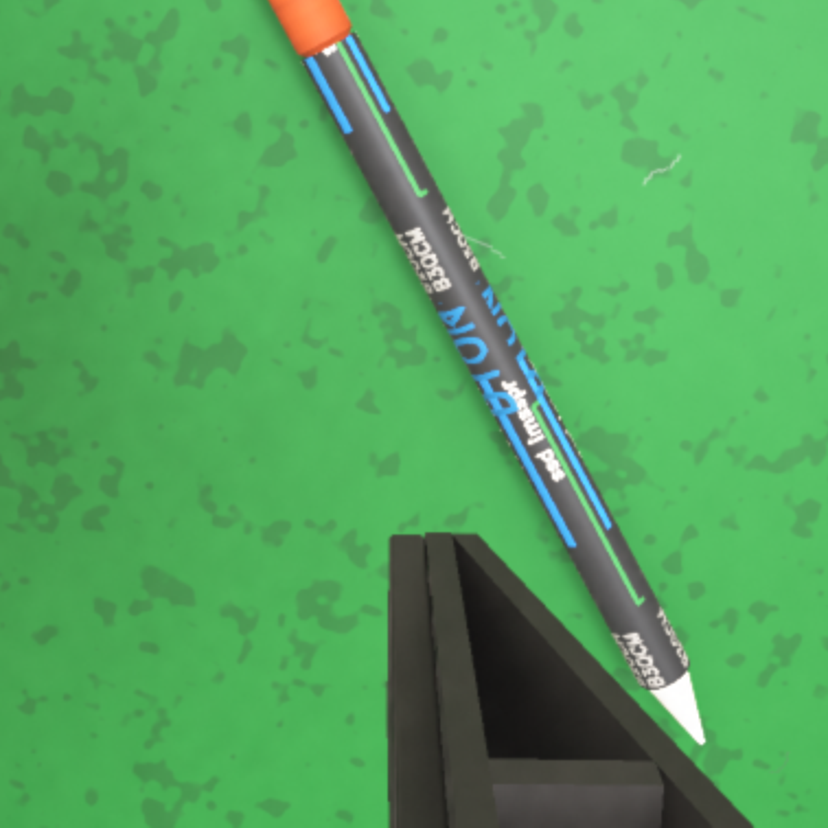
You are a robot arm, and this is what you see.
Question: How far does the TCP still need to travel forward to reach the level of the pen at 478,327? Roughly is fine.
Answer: 4 in.

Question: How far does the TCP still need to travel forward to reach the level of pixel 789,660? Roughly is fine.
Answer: 4 in.

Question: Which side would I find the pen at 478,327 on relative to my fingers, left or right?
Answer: Right.

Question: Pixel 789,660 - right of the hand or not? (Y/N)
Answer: Y.

